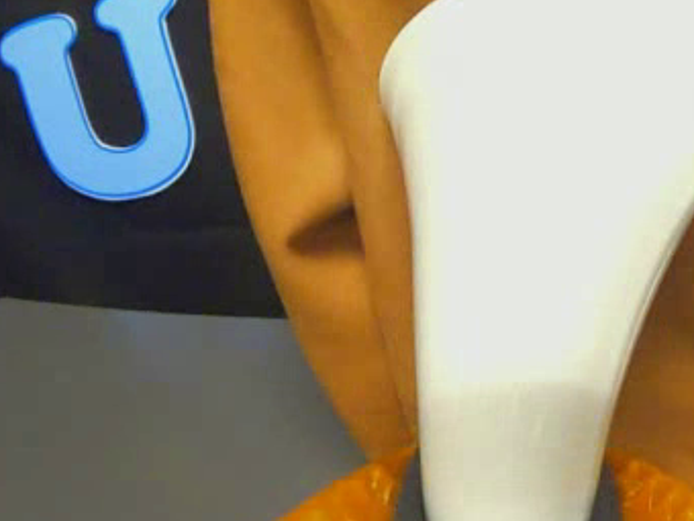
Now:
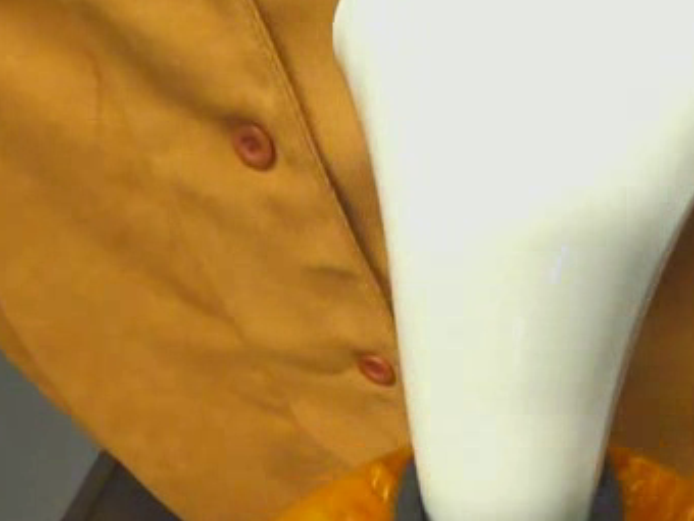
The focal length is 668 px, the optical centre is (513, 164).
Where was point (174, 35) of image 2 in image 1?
out of view
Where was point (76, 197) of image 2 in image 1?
hidden
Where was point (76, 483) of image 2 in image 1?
out of view
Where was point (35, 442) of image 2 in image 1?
[274, 503]
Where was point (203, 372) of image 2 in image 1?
[664, 426]
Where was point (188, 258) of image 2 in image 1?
out of view
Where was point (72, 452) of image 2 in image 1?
hidden
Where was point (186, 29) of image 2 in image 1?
out of view
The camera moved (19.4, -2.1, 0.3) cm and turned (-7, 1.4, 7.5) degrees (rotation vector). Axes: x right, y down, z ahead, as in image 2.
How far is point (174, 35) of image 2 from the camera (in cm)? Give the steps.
Same point in image 1: out of view, so can't triangulate
Estimated depth ≈ 17.2 cm
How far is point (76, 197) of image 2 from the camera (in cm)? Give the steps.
Same point in image 1: hidden, so can't triangulate
Estimated depth ≈ 20.9 cm
